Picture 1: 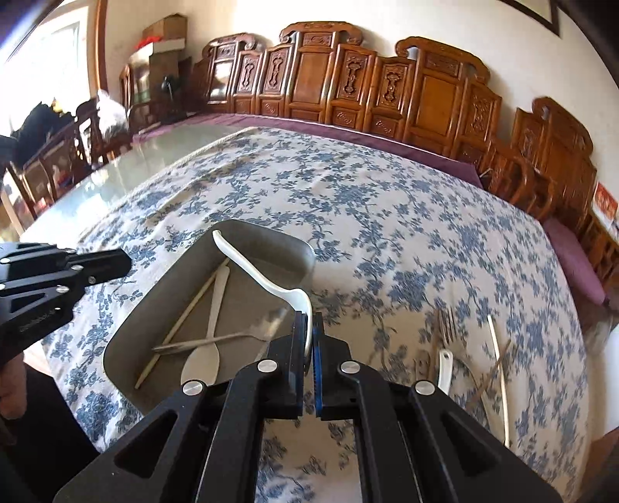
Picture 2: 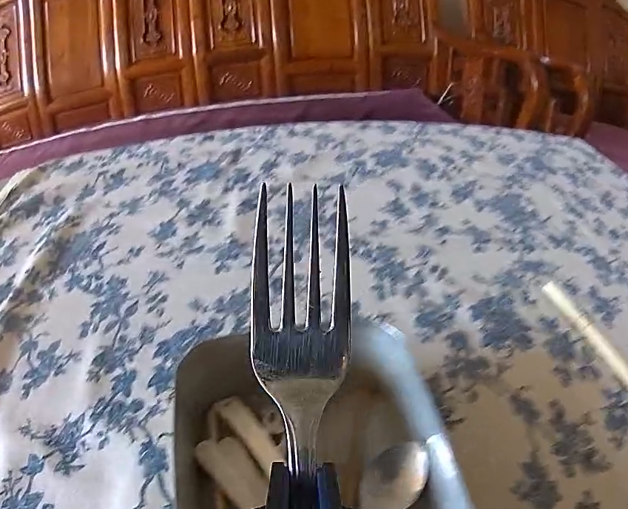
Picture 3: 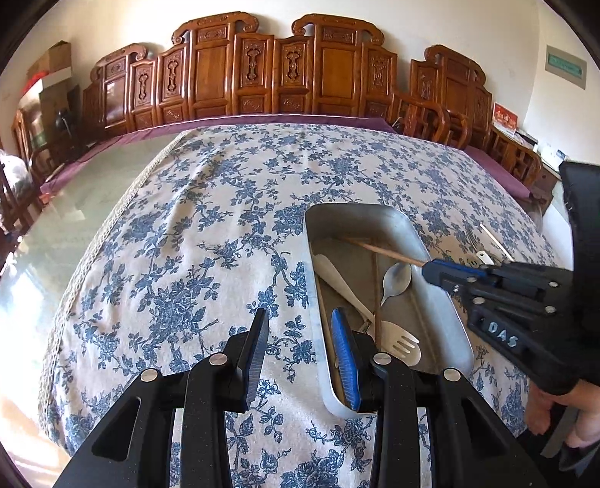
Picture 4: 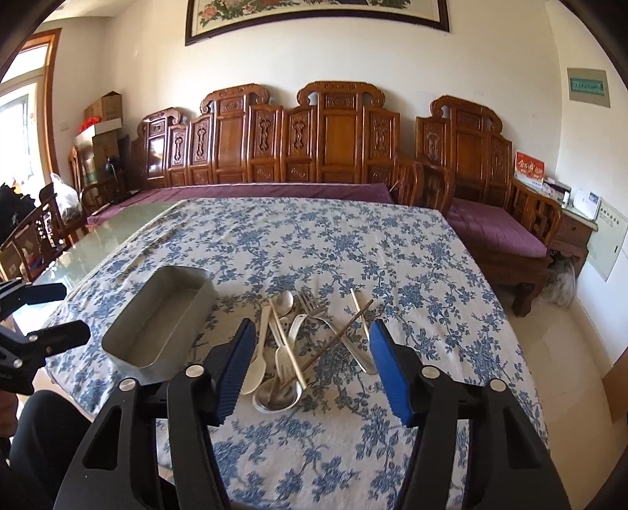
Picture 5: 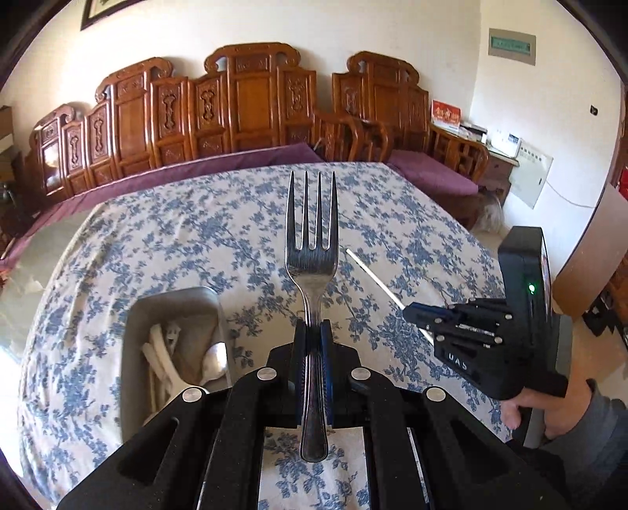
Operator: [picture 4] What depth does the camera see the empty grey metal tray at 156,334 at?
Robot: about 32.3 cm
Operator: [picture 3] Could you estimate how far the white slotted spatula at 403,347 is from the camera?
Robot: about 17.5 cm
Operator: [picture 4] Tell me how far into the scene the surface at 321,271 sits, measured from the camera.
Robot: about 46.5 cm
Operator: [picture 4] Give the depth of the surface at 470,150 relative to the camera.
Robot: about 112.5 cm
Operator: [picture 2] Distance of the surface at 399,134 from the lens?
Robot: about 66.1 cm
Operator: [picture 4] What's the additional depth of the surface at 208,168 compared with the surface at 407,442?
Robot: about 126.1 cm
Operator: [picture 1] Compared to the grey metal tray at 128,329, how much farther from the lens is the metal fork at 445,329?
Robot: about 7.3 cm
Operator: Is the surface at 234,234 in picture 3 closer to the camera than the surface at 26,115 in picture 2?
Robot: yes
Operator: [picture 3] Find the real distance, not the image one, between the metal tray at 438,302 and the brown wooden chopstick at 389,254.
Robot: about 7.8 cm
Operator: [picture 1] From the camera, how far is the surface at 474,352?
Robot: about 20.9 cm
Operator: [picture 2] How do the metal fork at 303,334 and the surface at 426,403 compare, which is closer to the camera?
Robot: the metal fork at 303,334
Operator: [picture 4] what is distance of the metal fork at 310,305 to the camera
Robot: about 39.0 cm
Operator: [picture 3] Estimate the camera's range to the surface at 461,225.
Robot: about 34.4 cm
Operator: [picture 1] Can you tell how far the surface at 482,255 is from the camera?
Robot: about 32.5 cm
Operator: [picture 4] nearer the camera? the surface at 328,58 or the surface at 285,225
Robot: the surface at 285,225
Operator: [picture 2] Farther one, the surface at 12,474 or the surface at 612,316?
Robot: the surface at 612,316
